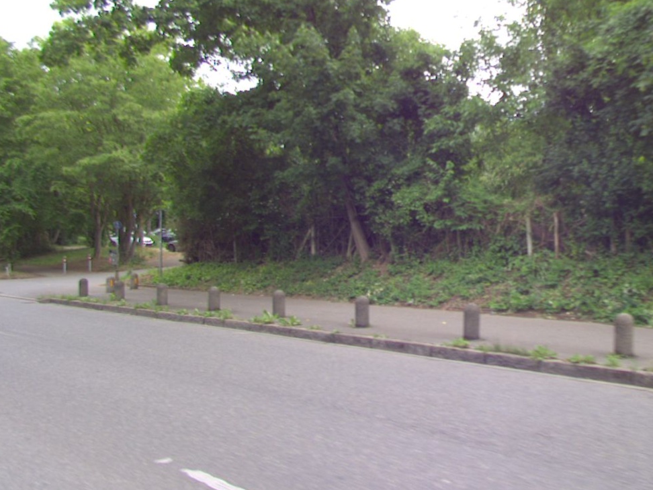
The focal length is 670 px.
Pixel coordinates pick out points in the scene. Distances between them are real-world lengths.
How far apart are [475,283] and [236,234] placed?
11.8 meters

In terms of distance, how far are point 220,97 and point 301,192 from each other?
4812 mm

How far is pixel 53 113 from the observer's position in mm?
42442

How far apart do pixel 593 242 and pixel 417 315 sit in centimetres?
434

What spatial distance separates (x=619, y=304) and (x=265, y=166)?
549 inches

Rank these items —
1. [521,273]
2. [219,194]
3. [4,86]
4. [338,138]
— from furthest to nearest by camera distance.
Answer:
[4,86], [219,194], [338,138], [521,273]

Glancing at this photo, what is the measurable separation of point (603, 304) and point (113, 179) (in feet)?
110

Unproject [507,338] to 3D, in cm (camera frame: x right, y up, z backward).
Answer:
(279, -141, -1008)

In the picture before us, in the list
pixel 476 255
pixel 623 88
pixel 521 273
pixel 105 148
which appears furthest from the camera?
pixel 105 148

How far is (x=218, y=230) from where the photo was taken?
80.6 feet

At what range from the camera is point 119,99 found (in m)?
36.9

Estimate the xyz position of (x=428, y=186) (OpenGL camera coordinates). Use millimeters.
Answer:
(2726, 1505, -17643)

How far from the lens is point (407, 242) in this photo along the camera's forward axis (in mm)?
18315

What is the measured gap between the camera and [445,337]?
35.1 feet

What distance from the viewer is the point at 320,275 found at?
1966cm

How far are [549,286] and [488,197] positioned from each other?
3.51 m

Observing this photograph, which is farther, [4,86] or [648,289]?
[4,86]

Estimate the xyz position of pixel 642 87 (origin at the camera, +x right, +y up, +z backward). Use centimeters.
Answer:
(541, 264, -1076)

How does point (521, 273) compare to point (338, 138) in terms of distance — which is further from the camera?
point (338, 138)

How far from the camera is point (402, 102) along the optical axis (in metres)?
18.1

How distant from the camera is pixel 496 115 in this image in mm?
16335

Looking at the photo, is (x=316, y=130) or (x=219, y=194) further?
(x=219, y=194)

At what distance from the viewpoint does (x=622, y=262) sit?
43.0 feet
